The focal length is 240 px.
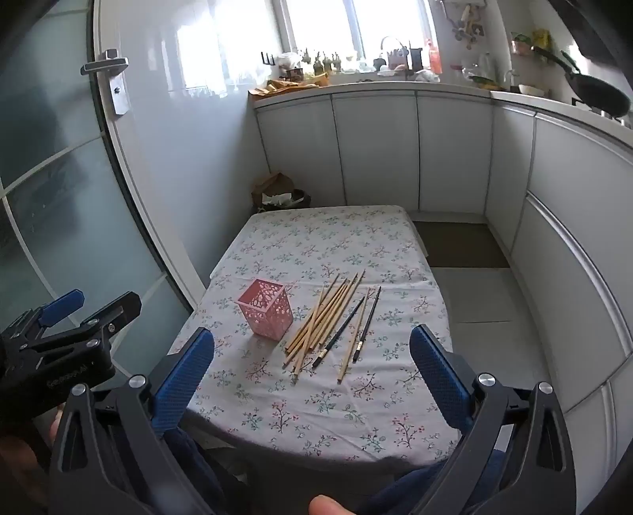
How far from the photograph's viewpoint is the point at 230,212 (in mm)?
962

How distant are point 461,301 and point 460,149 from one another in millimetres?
725

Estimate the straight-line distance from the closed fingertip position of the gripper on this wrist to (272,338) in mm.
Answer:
377

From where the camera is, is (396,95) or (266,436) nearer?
(266,436)

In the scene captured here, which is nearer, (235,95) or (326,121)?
(235,95)

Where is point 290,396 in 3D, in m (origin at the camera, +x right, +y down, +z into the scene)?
(-0.037, 0.229, 0.373)

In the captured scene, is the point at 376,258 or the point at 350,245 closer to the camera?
the point at 376,258

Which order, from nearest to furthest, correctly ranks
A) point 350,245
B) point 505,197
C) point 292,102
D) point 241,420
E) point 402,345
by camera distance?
point 241,420
point 402,345
point 350,245
point 505,197
point 292,102

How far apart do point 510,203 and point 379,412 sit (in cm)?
102.0

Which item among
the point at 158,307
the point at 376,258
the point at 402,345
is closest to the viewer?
the point at 402,345

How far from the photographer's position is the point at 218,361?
17.58 inches

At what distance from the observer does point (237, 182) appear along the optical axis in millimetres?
1004

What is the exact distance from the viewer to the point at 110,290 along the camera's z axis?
36.3 cm

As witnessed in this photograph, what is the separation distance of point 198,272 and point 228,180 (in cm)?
40.7

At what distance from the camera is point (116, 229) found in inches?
15.03

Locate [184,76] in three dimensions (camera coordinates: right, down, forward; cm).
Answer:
(-44.6, -64.8, 57.2)

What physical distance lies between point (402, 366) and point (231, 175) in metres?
0.94

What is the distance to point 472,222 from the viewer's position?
115.7cm

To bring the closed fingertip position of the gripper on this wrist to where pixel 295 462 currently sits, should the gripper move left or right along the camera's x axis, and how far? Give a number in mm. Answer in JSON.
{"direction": "left", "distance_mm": 28}

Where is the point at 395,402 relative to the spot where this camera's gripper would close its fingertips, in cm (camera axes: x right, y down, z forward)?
(13.3, 18.8, 20.1)

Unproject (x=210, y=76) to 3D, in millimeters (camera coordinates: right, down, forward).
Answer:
(-408, -746, 703)

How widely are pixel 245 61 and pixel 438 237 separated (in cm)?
137.8

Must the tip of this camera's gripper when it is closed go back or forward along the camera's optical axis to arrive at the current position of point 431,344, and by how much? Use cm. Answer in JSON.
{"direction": "back", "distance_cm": 3.6}

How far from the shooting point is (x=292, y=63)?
4.144 ft

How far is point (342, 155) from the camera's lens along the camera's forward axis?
1.13 m

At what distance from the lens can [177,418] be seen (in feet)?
0.22

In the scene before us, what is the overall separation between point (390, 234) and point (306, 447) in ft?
1.96
